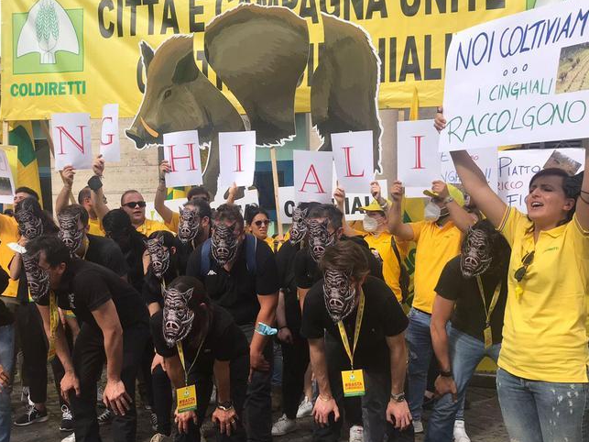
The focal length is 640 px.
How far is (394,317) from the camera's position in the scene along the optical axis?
3.72m

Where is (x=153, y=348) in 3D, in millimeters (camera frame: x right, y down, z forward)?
(-1114, 1003, 5015)

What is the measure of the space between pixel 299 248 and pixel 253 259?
0.63m

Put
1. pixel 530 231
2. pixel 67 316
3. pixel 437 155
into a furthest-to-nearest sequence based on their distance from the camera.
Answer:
1. pixel 437 155
2. pixel 67 316
3. pixel 530 231

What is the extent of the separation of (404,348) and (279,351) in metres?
2.91

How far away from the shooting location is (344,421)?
18.0ft

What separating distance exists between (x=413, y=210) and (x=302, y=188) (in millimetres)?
1618

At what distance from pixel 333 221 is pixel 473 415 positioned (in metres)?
2.44

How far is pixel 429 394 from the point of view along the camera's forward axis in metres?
6.25

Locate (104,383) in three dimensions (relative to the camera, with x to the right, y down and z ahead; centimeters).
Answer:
(-202, 173, 672)

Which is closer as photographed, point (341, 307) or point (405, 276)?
point (341, 307)

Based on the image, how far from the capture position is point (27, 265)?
12.8 feet

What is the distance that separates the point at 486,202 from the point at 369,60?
405 centimetres

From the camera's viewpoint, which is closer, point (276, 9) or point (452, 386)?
point (452, 386)

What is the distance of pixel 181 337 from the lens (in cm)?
358

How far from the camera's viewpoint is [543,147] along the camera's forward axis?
7387mm

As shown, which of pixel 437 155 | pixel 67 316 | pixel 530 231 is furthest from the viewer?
pixel 437 155

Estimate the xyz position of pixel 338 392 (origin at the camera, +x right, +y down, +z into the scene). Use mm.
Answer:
(296, 1159, 4314)

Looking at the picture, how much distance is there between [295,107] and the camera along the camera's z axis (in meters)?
7.41

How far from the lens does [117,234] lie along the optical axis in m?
5.82

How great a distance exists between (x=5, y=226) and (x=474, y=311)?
442cm

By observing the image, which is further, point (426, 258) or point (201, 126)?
point (201, 126)

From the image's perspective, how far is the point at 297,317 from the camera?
5448 mm
